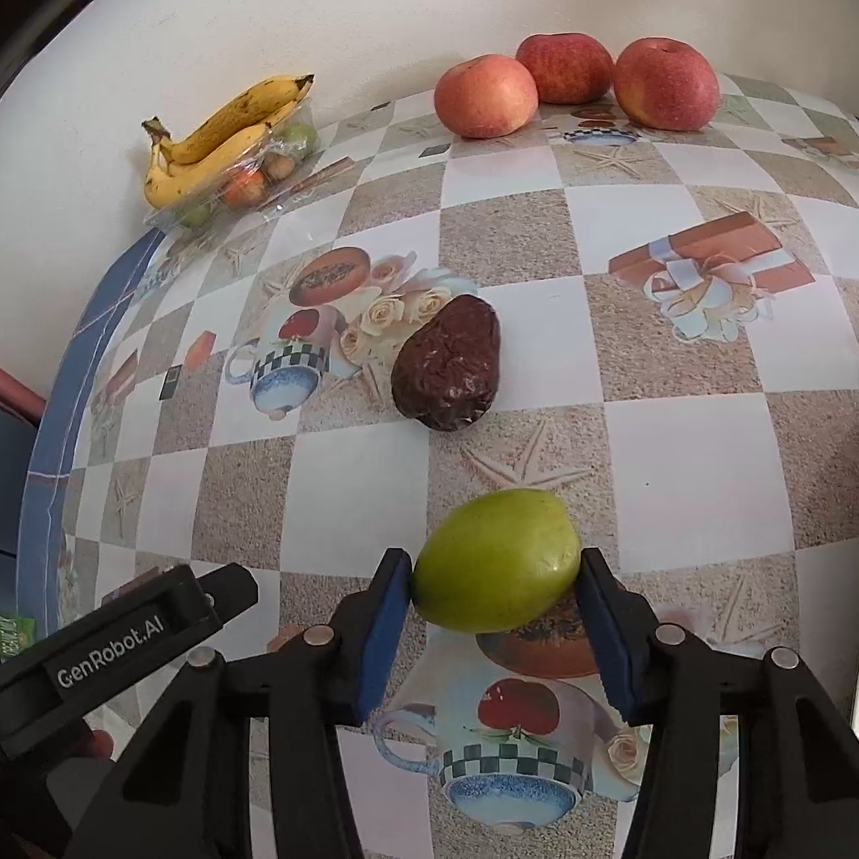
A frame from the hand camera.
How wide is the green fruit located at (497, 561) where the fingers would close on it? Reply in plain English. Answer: The green fruit located at (497, 561) has a width of 49 mm.
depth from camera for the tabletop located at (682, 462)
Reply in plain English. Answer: The distance between the camera and the tabletop located at (682, 462) comes out to 126 mm.
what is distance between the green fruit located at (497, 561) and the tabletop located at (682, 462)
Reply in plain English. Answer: The 3D distance between the green fruit located at (497, 561) and the tabletop located at (682, 462) comes to 73 mm.
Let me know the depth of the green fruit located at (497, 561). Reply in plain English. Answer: The distance from the camera to the green fruit located at (497, 561) is 99 mm.
